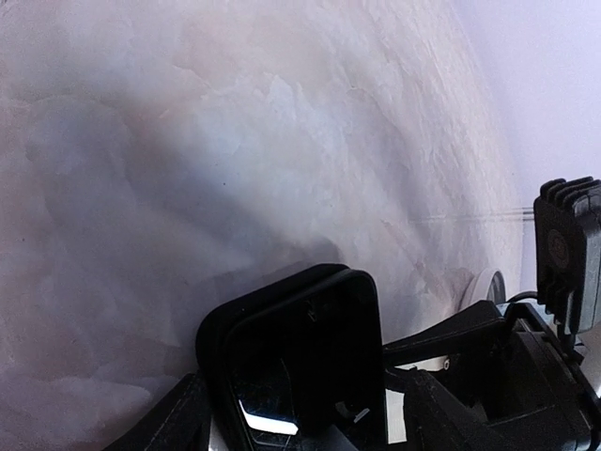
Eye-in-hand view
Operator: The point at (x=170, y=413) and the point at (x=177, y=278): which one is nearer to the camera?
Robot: The point at (x=170, y=413).
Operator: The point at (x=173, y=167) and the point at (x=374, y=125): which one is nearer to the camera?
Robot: The point at (x=173, y=167).
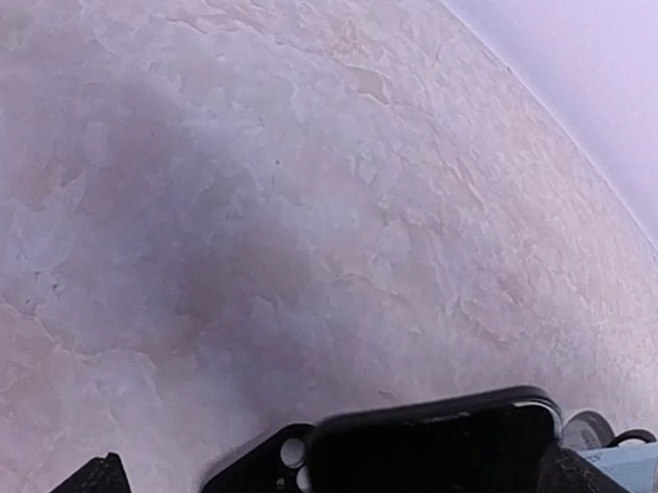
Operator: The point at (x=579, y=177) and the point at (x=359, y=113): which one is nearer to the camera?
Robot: The point at (x=359, y=113).
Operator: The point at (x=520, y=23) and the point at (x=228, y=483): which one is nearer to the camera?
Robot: The point at (x=228, y=483).
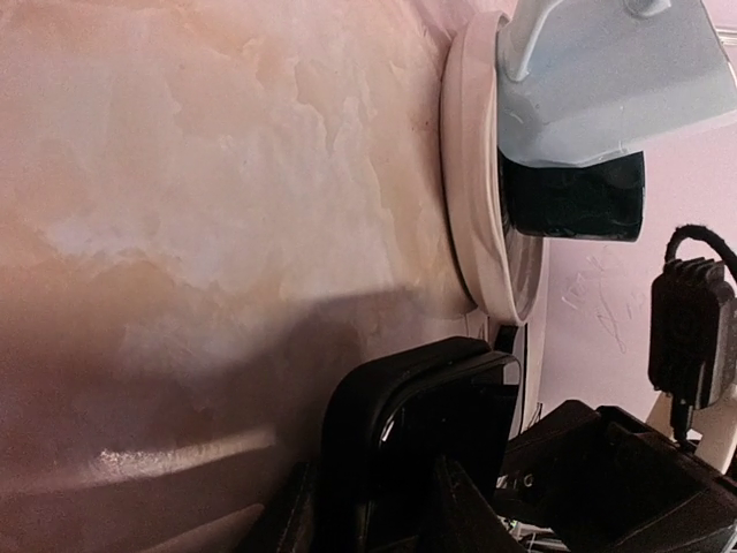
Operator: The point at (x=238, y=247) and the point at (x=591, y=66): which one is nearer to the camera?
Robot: The point at (x=238, y=247).
